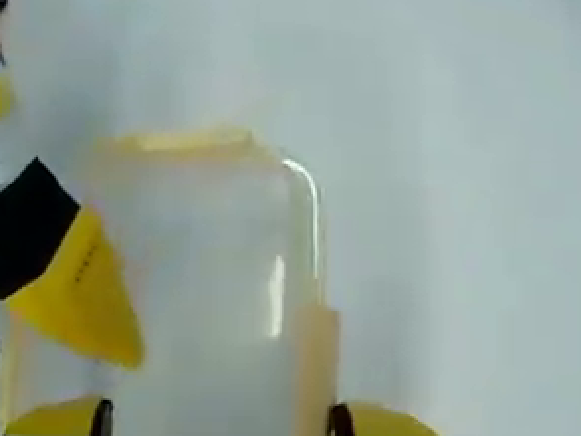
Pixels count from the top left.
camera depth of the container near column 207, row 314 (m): 0.196
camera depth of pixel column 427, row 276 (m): 0.197
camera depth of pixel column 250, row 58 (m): 0.243
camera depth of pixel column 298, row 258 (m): 0.203
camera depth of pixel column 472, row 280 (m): 0.195
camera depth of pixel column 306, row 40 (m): 0.245
